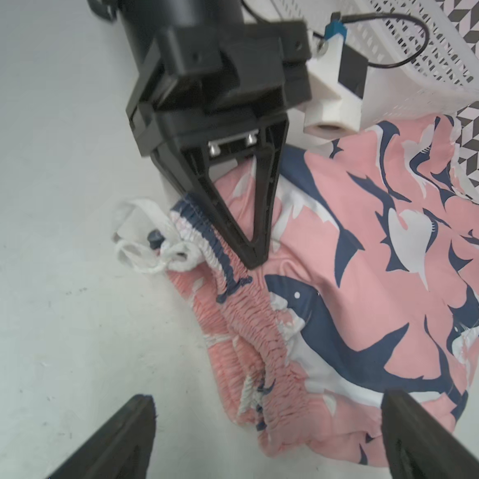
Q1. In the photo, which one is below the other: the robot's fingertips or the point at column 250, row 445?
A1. The point at column 250, row 445 appears below the robot's fingertips in the photo.

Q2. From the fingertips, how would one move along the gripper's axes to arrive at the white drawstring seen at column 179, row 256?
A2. To get to the white drawstring seen at column 179, row 256: 3.9cm to the left, 0.6cm up and 7.7cm forward.

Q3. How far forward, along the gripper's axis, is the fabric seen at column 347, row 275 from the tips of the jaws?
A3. 8.7cm ahead.

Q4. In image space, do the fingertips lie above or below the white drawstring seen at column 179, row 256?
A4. The fingertips appear below the white drawstring seen at column 179, row 256 in the picture.

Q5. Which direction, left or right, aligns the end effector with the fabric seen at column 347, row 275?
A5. right

